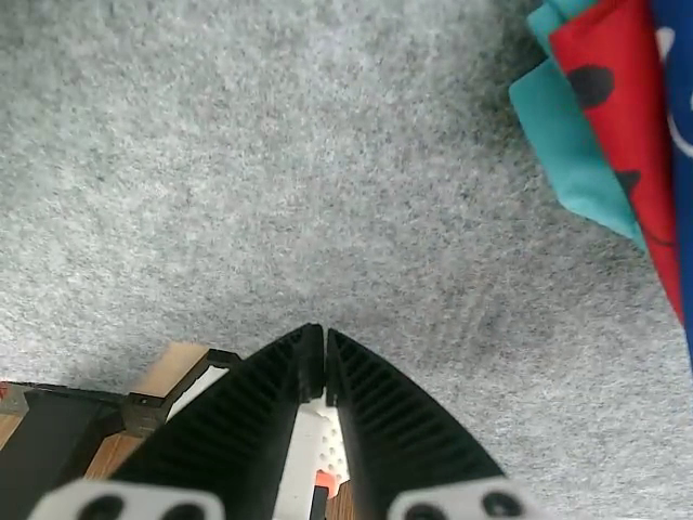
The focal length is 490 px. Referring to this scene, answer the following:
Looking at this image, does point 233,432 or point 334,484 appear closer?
point 233,432

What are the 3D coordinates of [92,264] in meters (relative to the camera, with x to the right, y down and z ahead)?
(-0.113, 0.002, 0.208)

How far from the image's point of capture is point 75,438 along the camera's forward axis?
0.840ft

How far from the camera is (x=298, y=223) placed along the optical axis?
0.183 meters

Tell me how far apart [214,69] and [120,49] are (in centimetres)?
2.9

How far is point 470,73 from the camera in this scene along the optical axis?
0.466 ft

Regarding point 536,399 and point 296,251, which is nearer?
point 296,251

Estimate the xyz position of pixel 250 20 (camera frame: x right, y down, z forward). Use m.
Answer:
(-0.030, -0.068, 0.139)

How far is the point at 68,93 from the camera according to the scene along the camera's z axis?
0.523ft

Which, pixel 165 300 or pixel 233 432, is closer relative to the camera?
pixel 233 432

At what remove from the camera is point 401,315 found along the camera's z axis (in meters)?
0.208

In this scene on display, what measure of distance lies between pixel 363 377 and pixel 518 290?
102 mm

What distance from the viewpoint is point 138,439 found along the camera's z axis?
0.964 feet

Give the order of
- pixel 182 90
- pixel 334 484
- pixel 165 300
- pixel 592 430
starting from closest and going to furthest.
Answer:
pixel 182 90 < pixel 165 300 < pixel 592 430 < pixel 334 484

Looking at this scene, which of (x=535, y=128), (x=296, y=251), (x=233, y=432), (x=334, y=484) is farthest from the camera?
(x=334, y=484)

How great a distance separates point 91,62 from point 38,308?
133 millimetres

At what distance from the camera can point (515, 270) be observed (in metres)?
0.186

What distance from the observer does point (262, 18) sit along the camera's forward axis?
13.9 cm

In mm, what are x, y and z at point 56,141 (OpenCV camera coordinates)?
(-105, -42, 172)

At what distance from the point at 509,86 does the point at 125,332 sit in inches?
7.84

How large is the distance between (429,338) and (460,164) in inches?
3.37

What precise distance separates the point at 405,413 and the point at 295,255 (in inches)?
4.15

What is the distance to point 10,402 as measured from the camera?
0.279 meters
